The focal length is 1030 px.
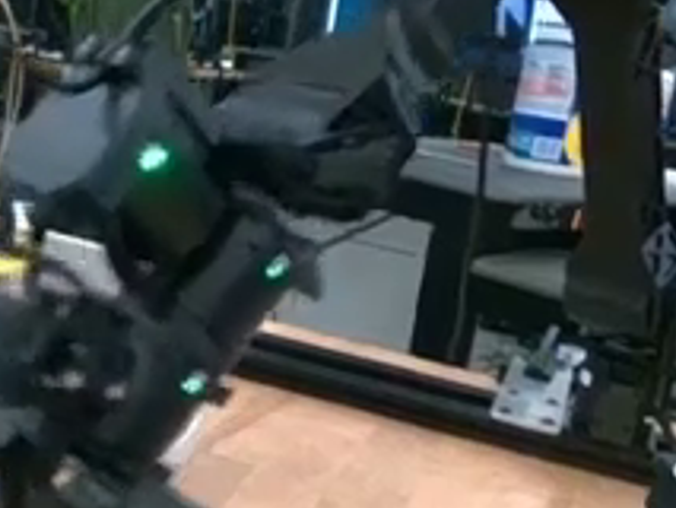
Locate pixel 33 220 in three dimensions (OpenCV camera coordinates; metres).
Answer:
(-0.111, -0.012, 0.366)

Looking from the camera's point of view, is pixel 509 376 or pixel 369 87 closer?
pixel 369 87

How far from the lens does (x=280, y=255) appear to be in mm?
430

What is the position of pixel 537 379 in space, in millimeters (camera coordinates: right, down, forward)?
(159, 103, 852)

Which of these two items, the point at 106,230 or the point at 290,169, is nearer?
the point at 106,230

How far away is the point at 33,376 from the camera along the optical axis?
14.23 inches

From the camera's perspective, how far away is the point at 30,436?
385mm

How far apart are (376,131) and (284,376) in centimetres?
39.4

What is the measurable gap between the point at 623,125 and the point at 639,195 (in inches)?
2.02

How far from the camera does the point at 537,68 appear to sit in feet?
4.333

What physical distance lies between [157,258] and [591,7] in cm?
33.9

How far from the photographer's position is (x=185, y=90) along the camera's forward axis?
39.9 centimetres

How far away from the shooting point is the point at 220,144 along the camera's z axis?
413 millimetres

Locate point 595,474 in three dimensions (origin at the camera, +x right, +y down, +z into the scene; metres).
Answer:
(0.177, 0.155, 0.735)

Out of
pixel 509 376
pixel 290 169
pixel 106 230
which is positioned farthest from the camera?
pixel 509 376

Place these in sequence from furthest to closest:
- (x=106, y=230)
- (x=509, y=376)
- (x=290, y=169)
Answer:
(x=509, y=376), (x=290, y=169), (x=106, y=230)

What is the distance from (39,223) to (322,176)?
11.5 centimetres

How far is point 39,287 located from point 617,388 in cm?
50.8

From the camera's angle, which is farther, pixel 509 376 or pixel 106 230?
pixel 509 376

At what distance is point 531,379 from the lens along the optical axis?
2.784 feet

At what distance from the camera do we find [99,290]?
37.3 cm

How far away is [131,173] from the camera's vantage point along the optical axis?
1.193 ft

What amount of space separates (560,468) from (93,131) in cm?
48.2
